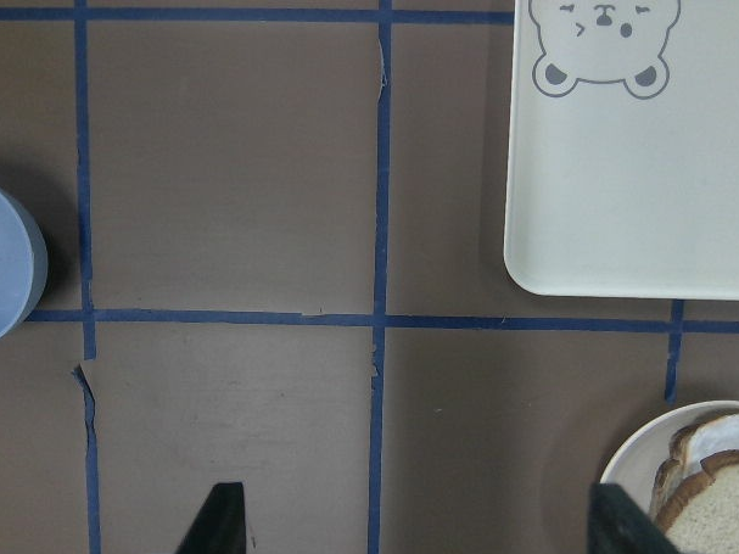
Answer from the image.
What left/right and up/down correction puts the bread seen at (707, 516) dead ahead of the jaws?
A) left by 24.8 cm and up by 14.5 cm
B) left by 24.8 cm and down by 14.5 cm
C) right by 24.8 cm and up by 14.5 cm
D) right by 24.8 cm and down by 14.5 cm
Answer: D) right by 24.8 cm and down by 14.5 cm
If the hand keeps moving straight where it points, how far until the fingertips are level with the bread seen at (707, 516)?
A) 15.7 cm
B) 26.2 cm
Answer: B) 26.2 cm
